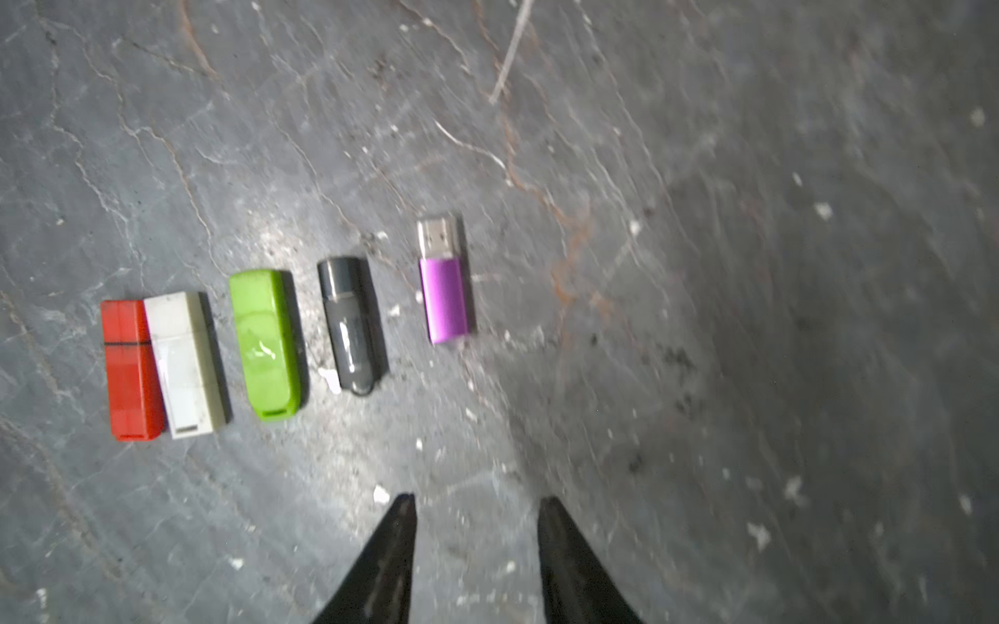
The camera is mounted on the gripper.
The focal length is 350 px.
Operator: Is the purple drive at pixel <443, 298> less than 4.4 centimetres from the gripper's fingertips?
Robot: no
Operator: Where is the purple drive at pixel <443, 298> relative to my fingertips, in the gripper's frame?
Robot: 1.7 centimetres to the left, 2.7 centimetres up, 7.1 centimetres forward
